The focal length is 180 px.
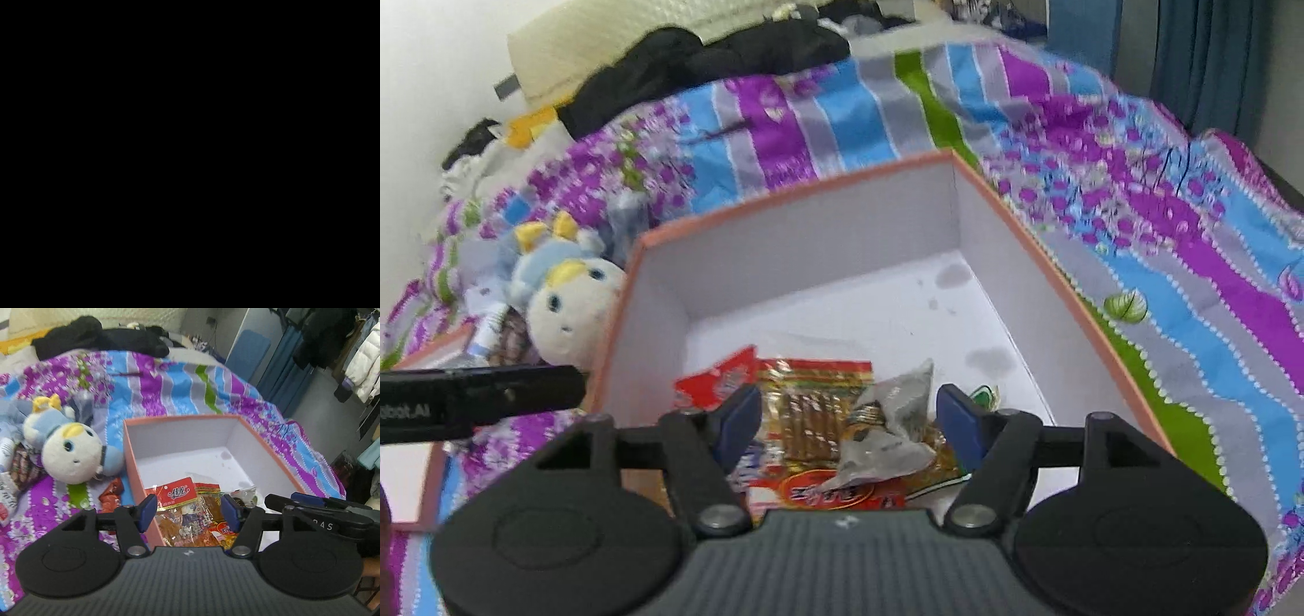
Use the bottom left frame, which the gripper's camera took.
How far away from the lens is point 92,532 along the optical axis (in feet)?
0.226

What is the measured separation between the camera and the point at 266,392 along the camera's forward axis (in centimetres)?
217.8

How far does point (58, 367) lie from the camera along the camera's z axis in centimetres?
38.8

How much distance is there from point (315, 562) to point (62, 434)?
0.365 metres

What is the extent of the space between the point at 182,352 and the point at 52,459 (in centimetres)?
91.6

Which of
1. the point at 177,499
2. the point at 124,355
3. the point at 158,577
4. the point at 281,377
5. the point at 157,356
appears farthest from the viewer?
the point at 281,377

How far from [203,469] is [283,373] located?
2148mm

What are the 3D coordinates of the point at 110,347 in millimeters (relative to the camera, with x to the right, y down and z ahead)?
(-315, -438, 564)

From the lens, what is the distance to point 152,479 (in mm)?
392

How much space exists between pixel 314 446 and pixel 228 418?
6.772 feet

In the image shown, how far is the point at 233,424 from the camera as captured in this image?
479 millimetres

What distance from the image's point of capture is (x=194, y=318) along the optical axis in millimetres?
1532

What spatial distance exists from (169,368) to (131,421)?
0.387 metres

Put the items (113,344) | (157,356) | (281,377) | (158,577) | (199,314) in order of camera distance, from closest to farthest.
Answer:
(158,577)
(113,344)
(157,356)
(199,314)
(281,377)

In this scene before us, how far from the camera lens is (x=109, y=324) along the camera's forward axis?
1188mm

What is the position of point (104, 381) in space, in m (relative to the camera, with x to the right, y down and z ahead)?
(-0.261, -0.232, 0.468)

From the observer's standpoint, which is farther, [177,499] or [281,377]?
[281,377]

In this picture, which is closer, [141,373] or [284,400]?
[141,373]

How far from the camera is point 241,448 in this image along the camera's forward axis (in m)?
0.480

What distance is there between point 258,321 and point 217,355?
647mm

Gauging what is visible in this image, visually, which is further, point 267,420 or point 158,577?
point 267,420

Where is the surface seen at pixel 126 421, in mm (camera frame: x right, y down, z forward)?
(-122, -69, 323)

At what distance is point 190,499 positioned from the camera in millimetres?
318
